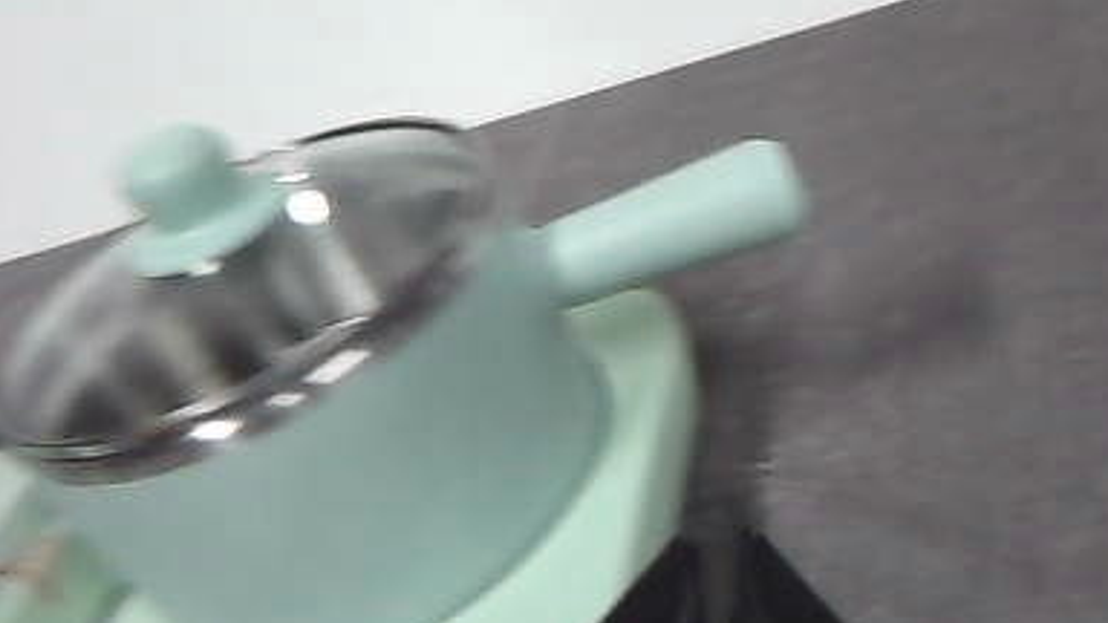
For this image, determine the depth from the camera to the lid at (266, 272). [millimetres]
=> About 363 millimetres.
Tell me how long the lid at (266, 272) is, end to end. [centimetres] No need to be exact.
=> About 15 centimetres.
